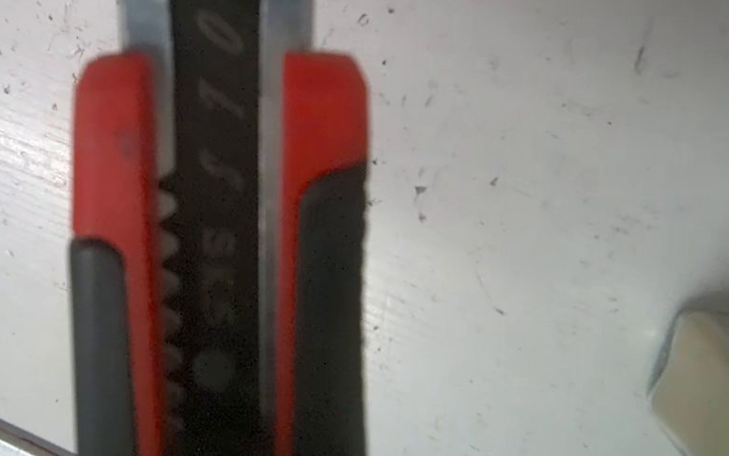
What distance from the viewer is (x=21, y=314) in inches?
9.59

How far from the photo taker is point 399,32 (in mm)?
217

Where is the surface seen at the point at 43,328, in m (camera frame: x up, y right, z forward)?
(-0.039, -0.133, 0.246)

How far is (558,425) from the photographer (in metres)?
0.273

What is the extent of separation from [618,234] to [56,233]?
208mm

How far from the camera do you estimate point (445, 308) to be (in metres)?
0.254

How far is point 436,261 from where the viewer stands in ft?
0.811

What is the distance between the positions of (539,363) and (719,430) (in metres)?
0.056

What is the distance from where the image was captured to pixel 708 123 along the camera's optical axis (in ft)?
0.775

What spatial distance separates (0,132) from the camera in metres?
0.218

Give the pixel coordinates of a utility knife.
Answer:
(220, 85)

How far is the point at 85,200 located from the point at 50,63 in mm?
188

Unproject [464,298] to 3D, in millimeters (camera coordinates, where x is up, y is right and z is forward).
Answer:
(-23, 34, 253)

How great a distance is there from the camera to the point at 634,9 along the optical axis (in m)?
0.221
